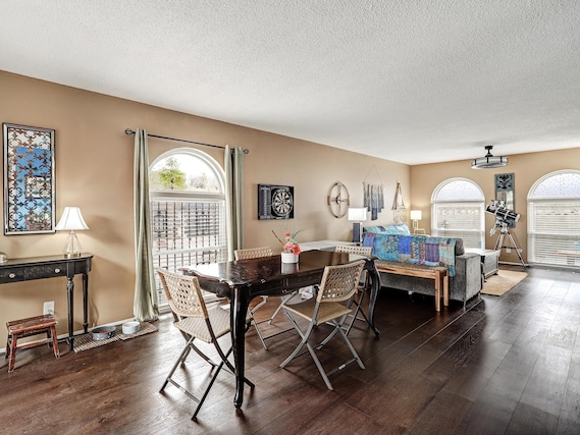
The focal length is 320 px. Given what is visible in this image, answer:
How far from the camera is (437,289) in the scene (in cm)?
428

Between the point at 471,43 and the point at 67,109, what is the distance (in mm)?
3985

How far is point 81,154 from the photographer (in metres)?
3.45

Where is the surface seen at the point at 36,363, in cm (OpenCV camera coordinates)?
(-231, 132, 282)

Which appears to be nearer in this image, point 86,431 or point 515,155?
point 86,431

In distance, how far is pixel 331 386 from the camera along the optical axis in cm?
240

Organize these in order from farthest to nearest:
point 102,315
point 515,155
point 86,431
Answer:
point 515,155 → point 102,315 → point 86,431

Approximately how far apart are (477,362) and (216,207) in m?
3.73

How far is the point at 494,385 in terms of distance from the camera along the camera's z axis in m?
2.44

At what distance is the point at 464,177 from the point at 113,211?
843 centimetres

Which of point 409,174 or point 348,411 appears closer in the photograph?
point 348,411

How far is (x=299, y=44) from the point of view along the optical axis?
264 centimetres

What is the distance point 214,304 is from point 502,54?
435 centimetres

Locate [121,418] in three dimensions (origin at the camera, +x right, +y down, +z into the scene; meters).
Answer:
(-1.11, 1.32, 2.05)

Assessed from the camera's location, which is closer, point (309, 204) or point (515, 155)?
point (309, 204)

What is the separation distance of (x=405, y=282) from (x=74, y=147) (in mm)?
4755

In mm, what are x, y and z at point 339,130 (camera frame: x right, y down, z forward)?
(864, -1507, 5504)

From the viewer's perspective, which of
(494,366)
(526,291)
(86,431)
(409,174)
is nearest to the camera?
(86,431)

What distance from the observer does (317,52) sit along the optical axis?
278 cm

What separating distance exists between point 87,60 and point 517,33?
3.64 meters

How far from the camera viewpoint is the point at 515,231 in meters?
7.81

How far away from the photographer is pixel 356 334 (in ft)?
11.3

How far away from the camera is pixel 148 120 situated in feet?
13.1
